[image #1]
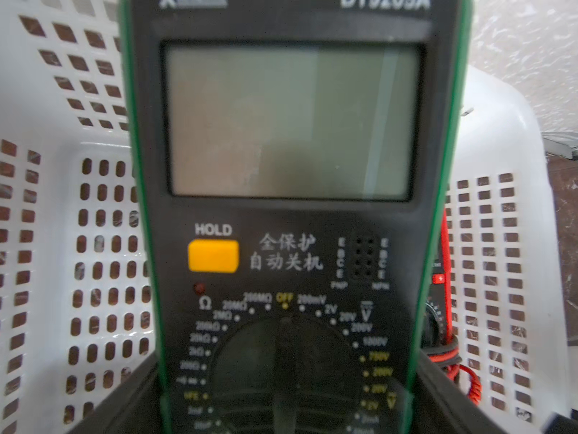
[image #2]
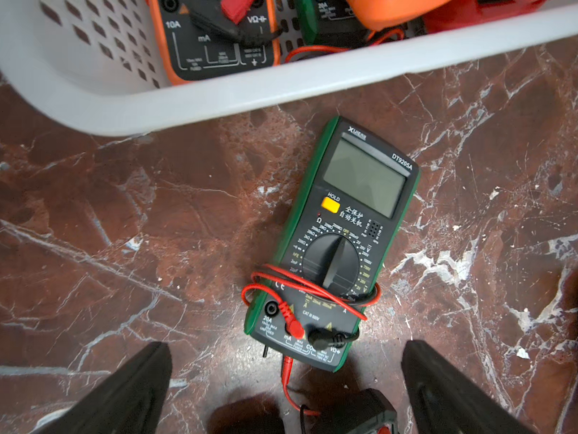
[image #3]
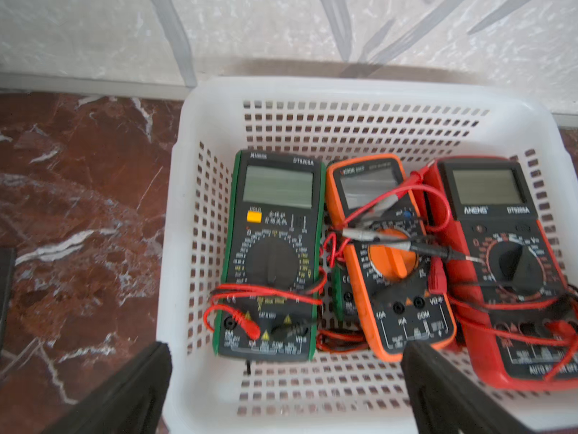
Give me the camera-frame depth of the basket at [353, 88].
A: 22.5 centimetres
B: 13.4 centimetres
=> A: 22.5 centimetres
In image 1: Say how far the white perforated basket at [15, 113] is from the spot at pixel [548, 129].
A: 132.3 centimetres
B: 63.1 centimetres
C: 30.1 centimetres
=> B: 63.1 centimetres
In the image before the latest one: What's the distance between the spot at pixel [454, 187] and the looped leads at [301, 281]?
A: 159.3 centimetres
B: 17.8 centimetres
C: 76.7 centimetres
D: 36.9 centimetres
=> B: 17.8 centimetres
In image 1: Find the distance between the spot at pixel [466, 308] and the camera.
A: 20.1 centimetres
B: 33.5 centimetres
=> A: 20.1 centimetres
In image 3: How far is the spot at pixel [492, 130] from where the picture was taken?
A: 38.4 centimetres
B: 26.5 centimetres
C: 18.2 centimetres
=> B: 26.5 centimetres
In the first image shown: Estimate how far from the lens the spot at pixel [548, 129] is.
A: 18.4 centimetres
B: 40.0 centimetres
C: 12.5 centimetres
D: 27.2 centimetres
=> B: 40.0 centimetres
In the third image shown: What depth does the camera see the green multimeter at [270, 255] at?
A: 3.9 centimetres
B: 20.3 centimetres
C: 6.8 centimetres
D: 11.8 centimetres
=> B: 20.3 centimetres
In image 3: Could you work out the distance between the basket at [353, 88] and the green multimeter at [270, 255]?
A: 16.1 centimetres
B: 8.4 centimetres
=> A: 16.1 centimetres
